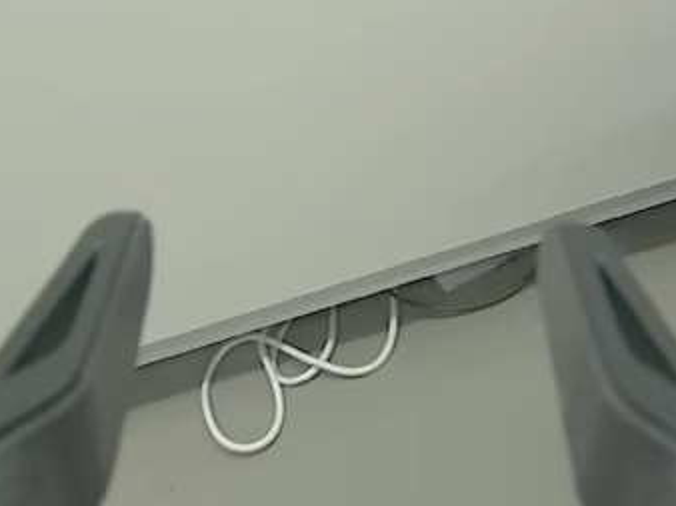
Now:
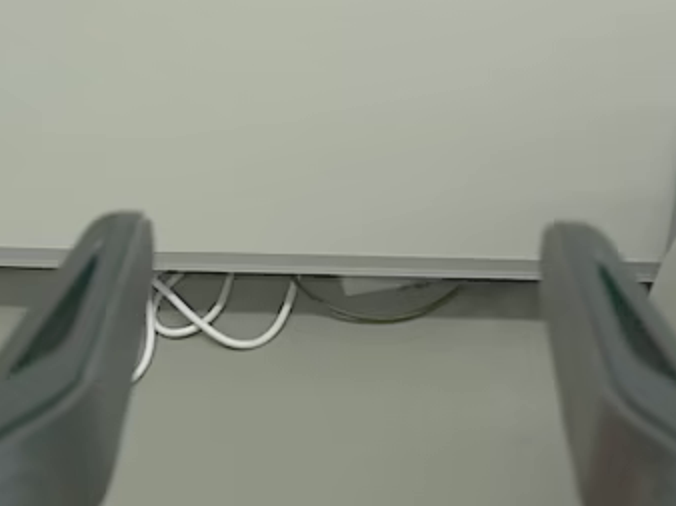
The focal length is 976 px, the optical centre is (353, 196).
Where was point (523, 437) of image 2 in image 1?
hidden
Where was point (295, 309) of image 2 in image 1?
[401, 321]
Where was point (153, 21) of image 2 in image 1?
[174, 104]
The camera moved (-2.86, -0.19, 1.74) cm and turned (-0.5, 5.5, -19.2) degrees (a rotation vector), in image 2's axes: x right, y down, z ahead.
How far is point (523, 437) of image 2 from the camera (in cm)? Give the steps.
Match in image 1: hidden, so can't triangulate
Depth by eye ~ 75.3 cm
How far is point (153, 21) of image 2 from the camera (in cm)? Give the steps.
Match in image 1: (174, 104)
Lens distortion: small
With the camera's turn undone = (174, 104) rotated by (0.5, -5.5, 19.2) degrees = (120, 23)
Disparity in x = 120 - 153 = -33 px
Pixels from centre = 120 - 353 = -233 px
Depth = (focal length * move right - pixels from centre * move ahead) / disparity = (976 * (-2.86) - (-233) * 1.74) / (-33) = (-2791.36 - (-405.42)) / (-33) = -2385.94 / (-33) = 72.3 cm
